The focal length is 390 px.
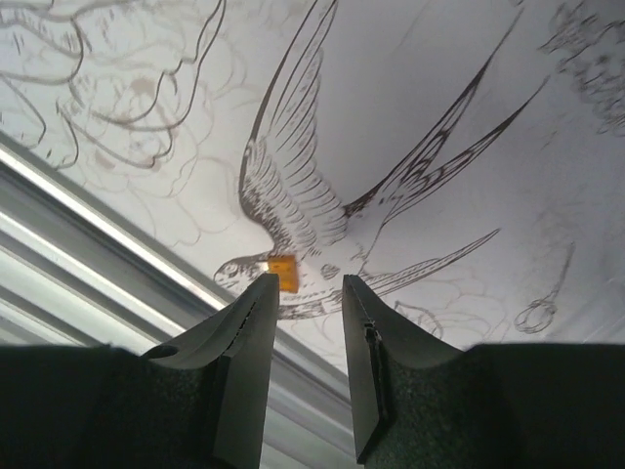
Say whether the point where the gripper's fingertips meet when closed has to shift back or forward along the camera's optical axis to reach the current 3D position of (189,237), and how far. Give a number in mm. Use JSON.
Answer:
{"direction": "forward", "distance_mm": 20}

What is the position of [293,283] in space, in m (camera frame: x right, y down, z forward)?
(-0.010, 0.022, 0.182)

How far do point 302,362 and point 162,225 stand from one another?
0.10m

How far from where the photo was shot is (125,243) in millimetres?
170

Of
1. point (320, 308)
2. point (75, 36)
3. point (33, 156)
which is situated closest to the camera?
point (75, 36)

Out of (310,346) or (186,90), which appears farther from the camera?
(310,346)

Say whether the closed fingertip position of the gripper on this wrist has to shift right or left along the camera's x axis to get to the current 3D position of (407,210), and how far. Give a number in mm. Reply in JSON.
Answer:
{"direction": "right", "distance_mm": 45}

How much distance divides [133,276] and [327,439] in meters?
0.16

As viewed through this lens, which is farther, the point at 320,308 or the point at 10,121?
the point at 320,308

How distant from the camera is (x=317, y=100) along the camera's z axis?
0.457 ft

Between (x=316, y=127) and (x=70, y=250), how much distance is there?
123mm

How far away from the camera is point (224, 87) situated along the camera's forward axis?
5.39 inches

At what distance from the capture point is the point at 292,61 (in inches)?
5.23

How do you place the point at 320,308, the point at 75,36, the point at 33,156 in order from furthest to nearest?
1. the point at 320,308
2. the point at 33,156
3. the point at 75,36

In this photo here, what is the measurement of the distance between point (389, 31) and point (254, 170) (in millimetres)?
70

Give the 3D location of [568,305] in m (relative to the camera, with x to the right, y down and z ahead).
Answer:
(0.127, 0.034, 0.191)

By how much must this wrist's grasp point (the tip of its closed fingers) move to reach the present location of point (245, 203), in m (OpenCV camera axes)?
(-0.024, -0.032, 0.011)

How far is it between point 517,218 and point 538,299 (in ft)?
0.17

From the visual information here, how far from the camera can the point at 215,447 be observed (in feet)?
0.22

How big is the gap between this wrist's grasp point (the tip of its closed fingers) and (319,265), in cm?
2.9

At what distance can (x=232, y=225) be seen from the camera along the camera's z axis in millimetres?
166

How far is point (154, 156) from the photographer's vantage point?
0.15 metres

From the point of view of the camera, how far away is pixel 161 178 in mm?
154

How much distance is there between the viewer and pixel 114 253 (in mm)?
173

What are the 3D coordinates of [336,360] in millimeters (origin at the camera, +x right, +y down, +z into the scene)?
(11, 67, 209)

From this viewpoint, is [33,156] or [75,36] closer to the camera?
[75,36]

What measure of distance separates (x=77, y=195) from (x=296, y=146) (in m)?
0.09
